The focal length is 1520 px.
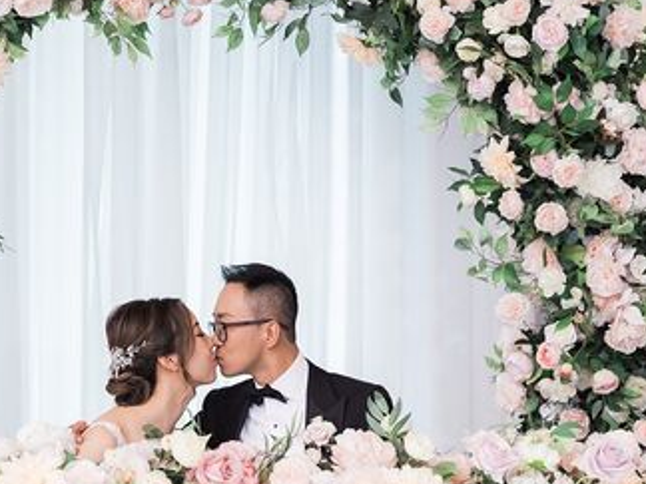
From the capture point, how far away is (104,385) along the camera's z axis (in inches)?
150

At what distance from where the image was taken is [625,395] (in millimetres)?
3435

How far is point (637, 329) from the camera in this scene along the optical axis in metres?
3.35

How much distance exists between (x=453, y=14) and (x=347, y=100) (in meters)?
0.55

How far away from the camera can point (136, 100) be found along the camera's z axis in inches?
150

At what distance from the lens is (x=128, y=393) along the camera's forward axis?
350 centimetres

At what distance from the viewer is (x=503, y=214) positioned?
11.2ft

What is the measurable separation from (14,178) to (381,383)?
1.06m

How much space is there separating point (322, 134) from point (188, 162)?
0.35 metres

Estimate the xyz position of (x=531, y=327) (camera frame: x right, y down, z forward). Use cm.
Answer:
(48, 20, 356)

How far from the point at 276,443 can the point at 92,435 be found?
720mm

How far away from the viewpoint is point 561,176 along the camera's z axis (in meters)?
3.34

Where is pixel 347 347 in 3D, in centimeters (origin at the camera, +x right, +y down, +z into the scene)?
(6, 27, 385)

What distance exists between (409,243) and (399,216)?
81 millimetres

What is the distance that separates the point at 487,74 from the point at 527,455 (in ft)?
3.54

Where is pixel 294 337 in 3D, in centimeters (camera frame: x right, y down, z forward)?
(-7, 23, 364)

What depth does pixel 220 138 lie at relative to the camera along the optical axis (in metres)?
3.81

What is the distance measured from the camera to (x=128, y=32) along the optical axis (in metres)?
3.36
